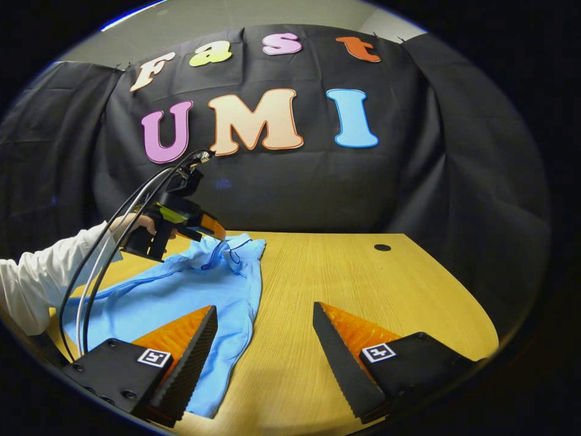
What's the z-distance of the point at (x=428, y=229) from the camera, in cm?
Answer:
~68.6 cm
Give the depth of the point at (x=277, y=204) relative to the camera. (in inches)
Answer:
~28.6 in
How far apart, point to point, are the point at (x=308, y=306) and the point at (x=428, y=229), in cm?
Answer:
~69.9 cm
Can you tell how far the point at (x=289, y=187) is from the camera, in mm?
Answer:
~703 mm
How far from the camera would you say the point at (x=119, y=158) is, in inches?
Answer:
~25.8 in
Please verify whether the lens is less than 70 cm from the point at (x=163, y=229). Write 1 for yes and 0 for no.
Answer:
1
